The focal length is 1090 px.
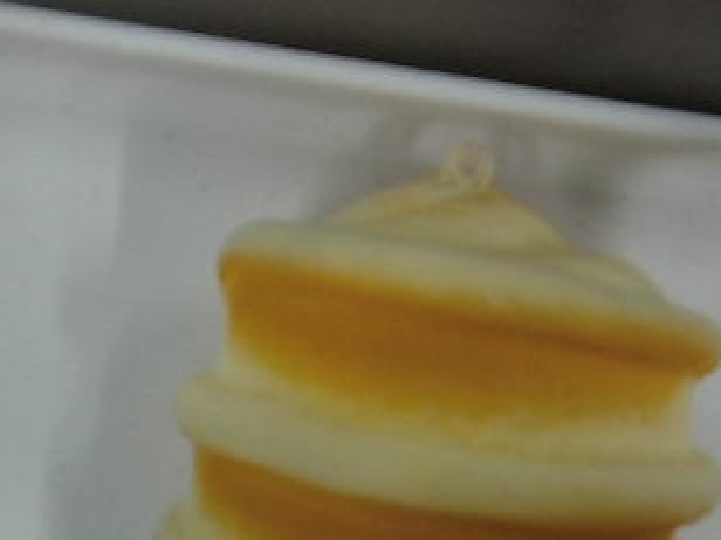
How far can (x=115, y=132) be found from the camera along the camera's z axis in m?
0.141

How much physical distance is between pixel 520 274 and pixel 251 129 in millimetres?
46

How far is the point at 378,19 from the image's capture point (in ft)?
0.467

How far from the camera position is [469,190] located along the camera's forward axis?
128mm

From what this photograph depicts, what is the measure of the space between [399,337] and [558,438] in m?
0.019

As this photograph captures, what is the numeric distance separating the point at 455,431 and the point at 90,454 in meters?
0.061

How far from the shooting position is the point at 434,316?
11.0 cm

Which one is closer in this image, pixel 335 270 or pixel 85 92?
pixel 335 270

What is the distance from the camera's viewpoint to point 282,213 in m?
0.143

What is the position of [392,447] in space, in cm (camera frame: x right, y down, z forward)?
(0.3, 1.8, 10.8)

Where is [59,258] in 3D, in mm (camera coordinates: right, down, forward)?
(-40, -2, 143)

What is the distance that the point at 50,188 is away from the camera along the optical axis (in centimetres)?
14.2

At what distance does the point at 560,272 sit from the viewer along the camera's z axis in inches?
4.52

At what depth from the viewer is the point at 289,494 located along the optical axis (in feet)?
0.368

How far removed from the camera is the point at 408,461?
4.24 inches

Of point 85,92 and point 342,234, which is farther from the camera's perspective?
point 85,92

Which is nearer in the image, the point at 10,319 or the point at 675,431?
the point at 675,431

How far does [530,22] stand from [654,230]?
0.032m

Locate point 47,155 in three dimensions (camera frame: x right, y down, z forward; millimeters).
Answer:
(-41, -15, 141)

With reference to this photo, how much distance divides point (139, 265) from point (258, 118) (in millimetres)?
25

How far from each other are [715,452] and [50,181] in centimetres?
9.7
